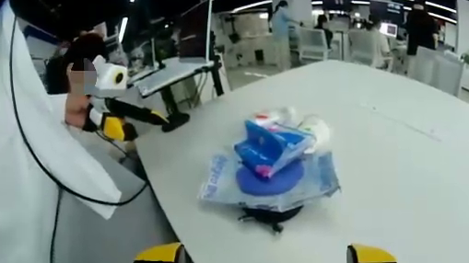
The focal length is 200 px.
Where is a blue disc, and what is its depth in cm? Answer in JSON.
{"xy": [288, 177], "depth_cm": 29.3}
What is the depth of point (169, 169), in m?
0.407
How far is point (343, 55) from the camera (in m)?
2.803
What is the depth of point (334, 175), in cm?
25.8
